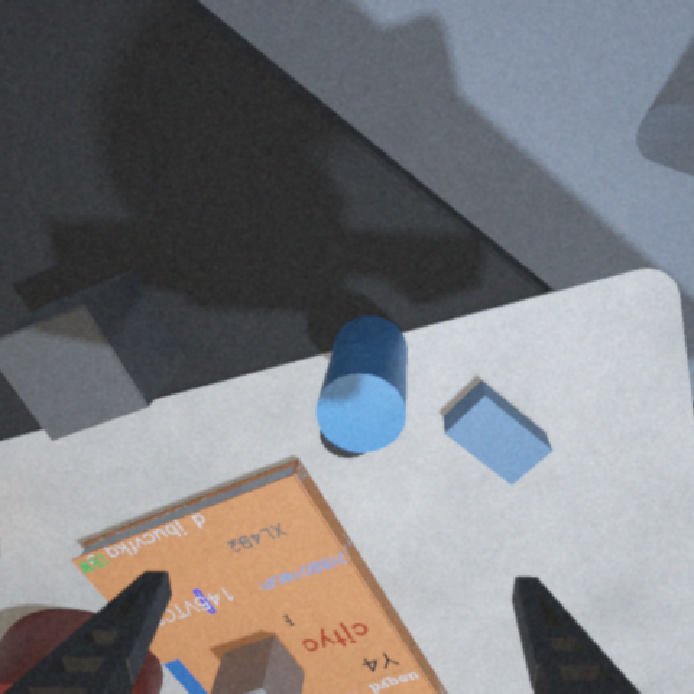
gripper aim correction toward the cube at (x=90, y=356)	104 millimetres to the left and 17 millimetres up
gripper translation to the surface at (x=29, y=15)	124 millimetres to the left, 136 millimetres up and 145 millimetres forward
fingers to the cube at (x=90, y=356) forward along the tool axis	98 millimetres
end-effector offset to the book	56 millimetres to the left, 134 millimetres down and 127 millimetres forward
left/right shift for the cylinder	2 millimetres to the right
